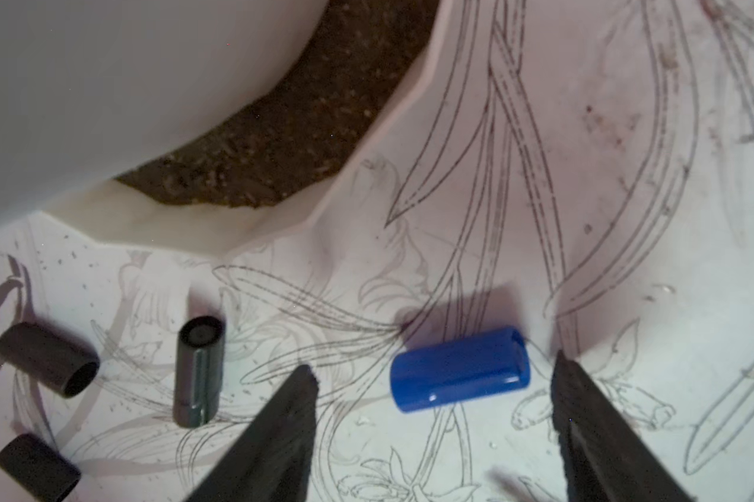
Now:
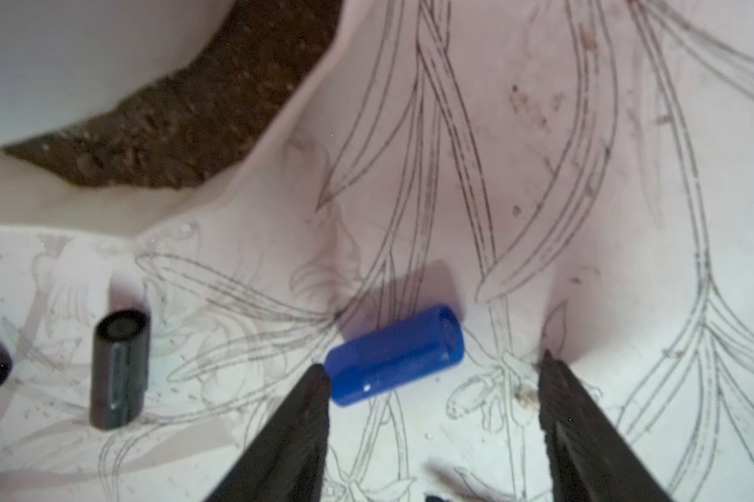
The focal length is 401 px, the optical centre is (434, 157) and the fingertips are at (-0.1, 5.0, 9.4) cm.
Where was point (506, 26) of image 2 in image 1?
[581, 47]
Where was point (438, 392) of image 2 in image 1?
[504, 404]
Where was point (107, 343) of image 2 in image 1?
[190, 348]
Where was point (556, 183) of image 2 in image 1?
[630, 202]
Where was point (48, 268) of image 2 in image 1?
[133, 276]
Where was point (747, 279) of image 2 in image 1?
out of view
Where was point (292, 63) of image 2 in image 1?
[368, 89]
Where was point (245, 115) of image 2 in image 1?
[322, 138]
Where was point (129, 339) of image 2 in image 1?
[209, 345]
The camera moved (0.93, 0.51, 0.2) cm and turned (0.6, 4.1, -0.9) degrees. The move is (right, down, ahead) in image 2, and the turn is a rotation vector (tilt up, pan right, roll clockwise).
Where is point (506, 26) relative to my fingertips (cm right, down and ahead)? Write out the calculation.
Same point in image 1: (581, 47)
Lens distortion: small
With the camera's turn undone = (581, 47) rotated by (-0.6, -4.1, 0.9) degrees = (550, 56)
Shift in x = 550 - 506 = 44 px
Pixels from centre = 550 - 434 = 116 px
Depth = (focal length * move right - pixels from centre * move ahead) / shift = (401 * 0.93 - 116 * 0.2) / 44 = (372.93 - 23.2) / 44 = 349.73 / 44 = 7.9 cm
Right of the camera: about 1.4 cm
Down from the camera: about -2.4 cm
Offset = (right, down, depth) - fingertips = (1.4, -2.4, 7.9) - (-0.1, 5.0, 9.4) = (1.5, -7.4, -1.5) cm
Between the fingers? no
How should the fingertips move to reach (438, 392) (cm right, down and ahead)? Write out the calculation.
Same point in image 1: (504, 404)
Lens distortion: small
With the camera's turn undone = (504, 404) rotated by (-0.6, -4.1, 0.9) degrees = (471, 408)
Shift in x = 471 - 438 = 33 px
Pixels from centre = 471 - 434 = 37 px
Depth = (focal length * move right - pixels from centre * move ahead) / shift = (401 * 0.93 - 37 * 0.2) / 33 = (372.93 - 7.4) / 33 = 365.53 / 33 = 11.1 cm
Right of the camera: about 0.1 cm
Down from the camera: about 6.1 cm
Offset = (right, down, depth) - fingertips = (0.1, 6.1, 11.1) - (-0.1, 5.0, 9.4) = (0.2, 1.1, 1.7) cm
Between the fingers? maybe
